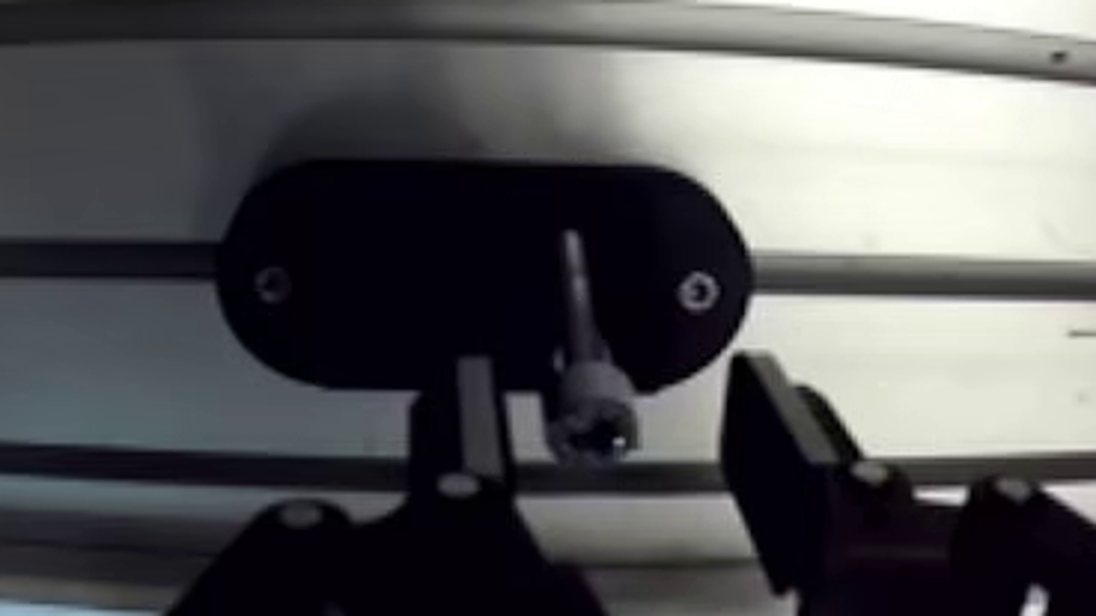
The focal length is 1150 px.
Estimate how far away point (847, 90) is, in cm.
21.1
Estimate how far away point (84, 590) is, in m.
0.252
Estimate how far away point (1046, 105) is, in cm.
21.0
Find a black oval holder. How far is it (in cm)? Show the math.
Position in the image: (379, 272)
Opposite edges: (215, 272), (754, 279)
Apparent size = sqrt((754 - 215)**2 + (279 - 272)**2) = 539 px
Actual size ~ 10.5 cm
Depth = focal length * actual size / apparent size = 1150 * 10.5 / 539 = 22.4 cm
